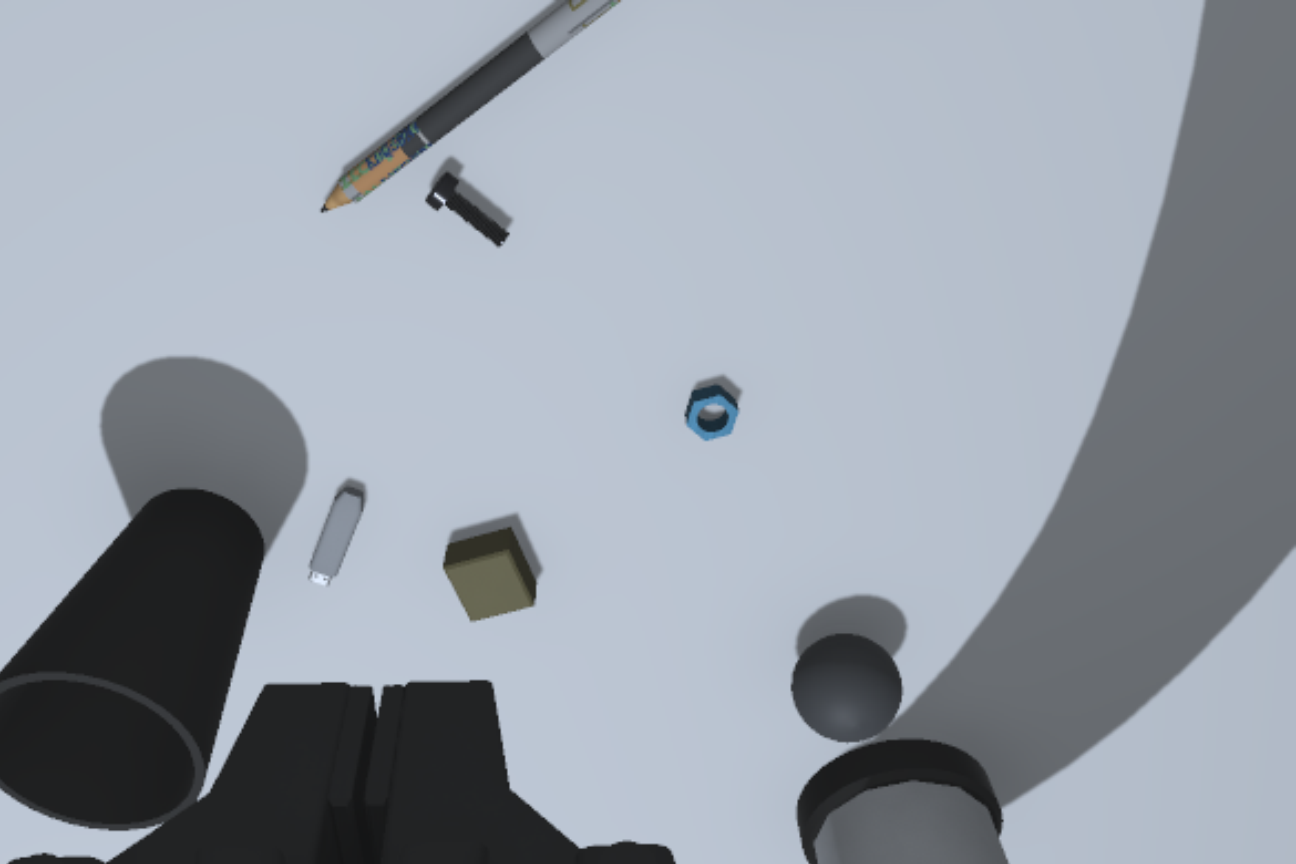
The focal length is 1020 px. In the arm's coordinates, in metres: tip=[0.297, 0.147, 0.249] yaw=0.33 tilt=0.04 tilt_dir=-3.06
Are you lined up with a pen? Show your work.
Pen: pixel (466, 98)
Spot straight below the gripper: (523, 129)
Error right in the picture ≈ -0.015 m
Error up in the picture ≈ 0.011 m
Picture right, in the arm's axes = (cos(yaw), sin(yaw)) = (cos(0.33), sin(0.33)) = (0.946, 0.324)
Picture up, in the arm's axes = (-sin(yaw), cos(yaw)) = (-0.324, 0.946)
Move = error right · picture right + error up · picture up = -0.015 · (0.946, 0.324) + 0.011 · (-0.324, 0.946) = (-0.018, 0.006) m
Goal = tip + move = (0.297, 0.147) + (-0.018, 0.006) = (0.279, 0.153) m
Distance to move = √((-0.018)² + 0.006²) = 0.019 m
Lined up (within 0.02 m)? 0.019 < 0.02, so yes
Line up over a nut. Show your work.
Nut: pixel (718, 424)
Spot straight below the gripper: (523, 129)
Error right in the picture ≈ 0.066 m
Error up in the picture ≈ -0.097 m
Picture right, in the arm's axes = (cos(yaw), sin(yaw)) = (cos(0.33), sin(0.33)) = (0.946, 0.324)
Picture up, in the arm's axes = (-sin(yaw), cos(yaw)) = (-0.324, 0.946)
Move = error right · picture right + error up · picture up = 0.066 · (0.946, 0.324) + (-0.097) · (-0.324, 0.946) = (0.094, -0.070) m
Goal = tip + move = (0.297, 0.147) + (0.094, -0.070) = (0.391, 0.077) m
Distance to move = √(0.094² + (-0.070)²) = 0.117 m
Already lined up (within 0.02 m)? 0.117 ≥ 0.02, so no
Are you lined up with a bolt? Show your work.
Bolt: pixel (464, 209)
Spot straight below the gripper: (523, 129)
Error right in the picture ≈ -0.018 m
Error up in the picture ≈ -0.021 m
Picture right, in the arm's axes = (cos(yaw), sin(yaw)) = (cos(0.33), sin(0.33)) = (0.946, 0.324)
Picture up, in the arm's axes = (-sin(yaw), cos(yaw)) = (-0.324, 0.946)
Move = error right · picture right + error up · picture up = -0.018 · (0.946, 0.324) + (-0.021) · (-0.324, 0.946) = (-0.010, -0.026) m
Goal = tip + move = (0.297, 0.147) + (-0.010, -0.026) = (0.287, 0.121) m
Distance to move = √((-0.010)² + (-0.026)²) = 0.028 m
Lined up (within 0.02 m)? 0.028 ≥ 0.02, so no
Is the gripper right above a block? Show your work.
Block: pixel (490, 574)
Spot straight below the gripper: (523, 129)
Error right in the picture ≈ -0.015 m
Error up in the picture ≈ -0.155 m
Picture right, in the arm's axes = (cos(yaw), sin(yaw)) = (cos(0.33), sin(0.33)) = (0.946, 0.324)
Picture up, in the arm's axes = (-sin(yaw), cos(yaw)) = (-0.324, 0.946)
Move = error right · picture right + error up · picture up = -0.015 · (0.946, 0.324) + (-0.155) · (-0.324, 0.946) = (0.036, -0.151) m
Goal = tip + move = (0.297, 0.147) + (0.036, -0.151) = (0.333, -0.004) m
Distance to move = √(0.036² + (-0.151)²) = 0.155 m
Lined up (within 0.02 m)? 0.155 ≥ 0.02, so no
